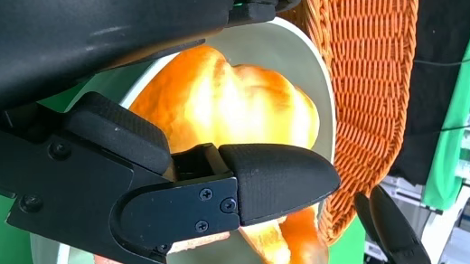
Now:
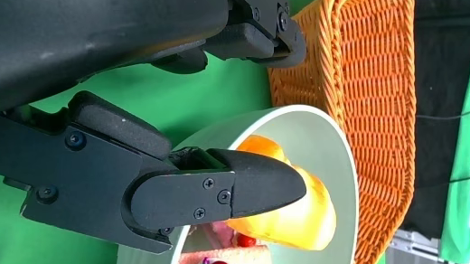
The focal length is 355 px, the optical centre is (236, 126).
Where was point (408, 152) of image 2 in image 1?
[401, 100]
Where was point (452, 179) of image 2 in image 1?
[444, 128]
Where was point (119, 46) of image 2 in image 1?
on the gripper
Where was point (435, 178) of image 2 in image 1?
[426, 126]
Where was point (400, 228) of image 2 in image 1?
[387, 173]
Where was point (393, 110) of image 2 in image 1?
[389, 54]
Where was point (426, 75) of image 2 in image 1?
[430, 16]
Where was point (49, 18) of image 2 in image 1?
on the gripper
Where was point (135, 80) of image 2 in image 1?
hidden
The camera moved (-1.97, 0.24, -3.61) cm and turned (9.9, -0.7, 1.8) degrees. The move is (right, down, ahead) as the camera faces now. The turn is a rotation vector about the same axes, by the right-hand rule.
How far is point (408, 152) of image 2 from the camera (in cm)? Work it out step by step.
Same point in image 1: (401, 100)
Lens distortion: small
Without the rotation = (401, 100) rotated by (-9.9, 0.7, -1.8) degrees = (407, 156)
Parallax in y = 156 - 152 = 4 px, too small to triangulate
Depth ~ 42.9 cm
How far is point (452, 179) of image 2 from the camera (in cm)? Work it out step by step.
Same point in image 1: (444, 128)
Lens distortion: small
Without the rotation = (444, 128) rotated by (-9.9, 0.7, -1.8) degrees = (454, 183)
Parallax in y = 183 - 179 = 4 px, too small to triangulate
Depth ~ 90.1 cm
